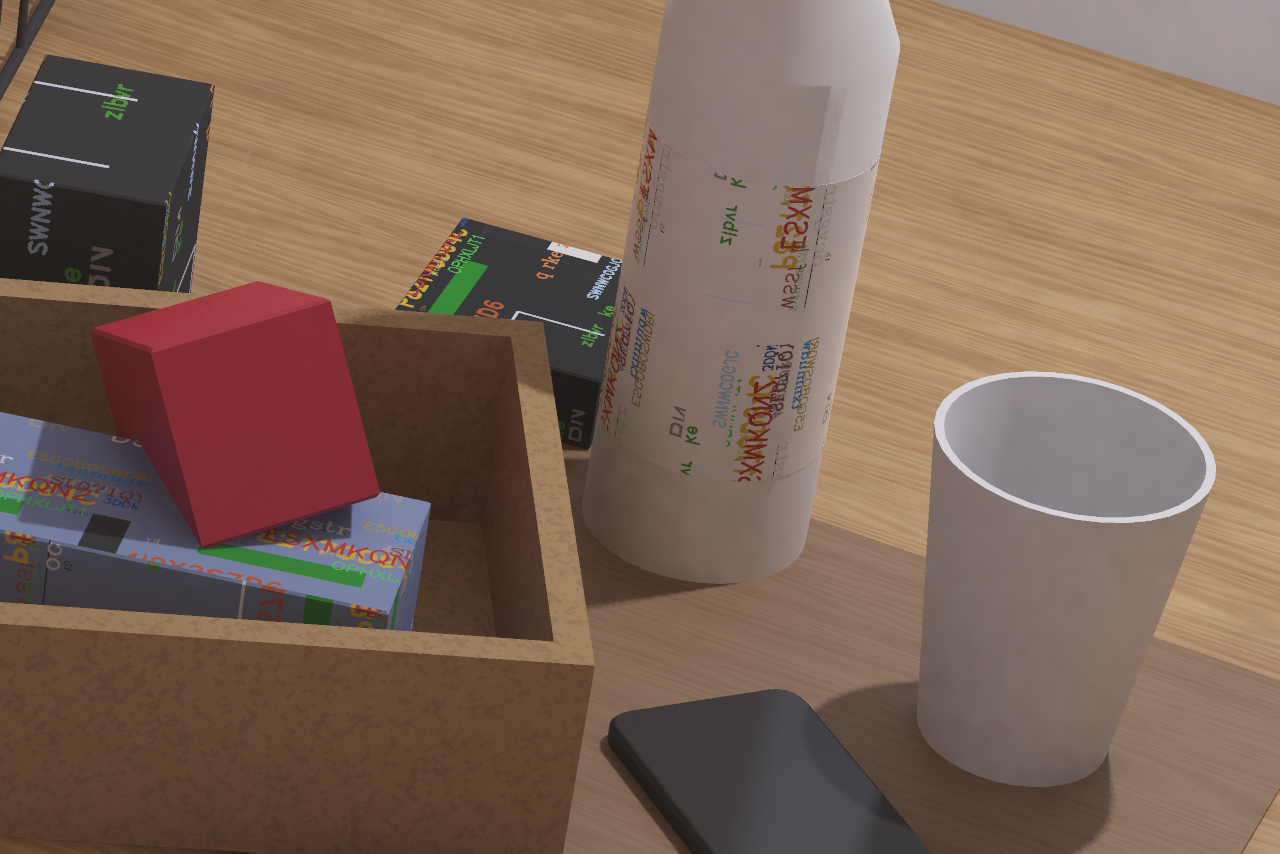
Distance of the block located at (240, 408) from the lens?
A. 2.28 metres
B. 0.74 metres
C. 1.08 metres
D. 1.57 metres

D.

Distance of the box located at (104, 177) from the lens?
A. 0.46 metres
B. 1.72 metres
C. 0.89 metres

B.

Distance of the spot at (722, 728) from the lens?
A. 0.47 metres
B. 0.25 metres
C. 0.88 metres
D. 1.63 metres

D.

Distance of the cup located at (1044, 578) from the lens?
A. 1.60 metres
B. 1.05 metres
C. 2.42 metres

A.

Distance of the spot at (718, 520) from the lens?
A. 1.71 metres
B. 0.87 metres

A.

